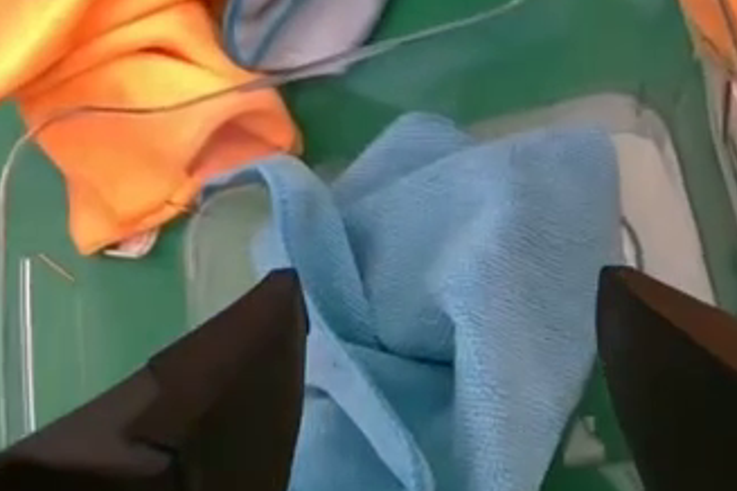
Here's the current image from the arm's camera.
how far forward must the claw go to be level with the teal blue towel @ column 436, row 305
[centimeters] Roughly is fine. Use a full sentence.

Depth-wise, along the approach, the teal blue towel @ column 436, row 305 lies in front of the fingers by 11 centimeters.

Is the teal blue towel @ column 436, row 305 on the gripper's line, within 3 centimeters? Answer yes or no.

No

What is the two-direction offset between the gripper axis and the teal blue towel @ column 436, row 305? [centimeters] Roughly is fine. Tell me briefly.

It's 1 centimeter to the right and 6 centimeters down.

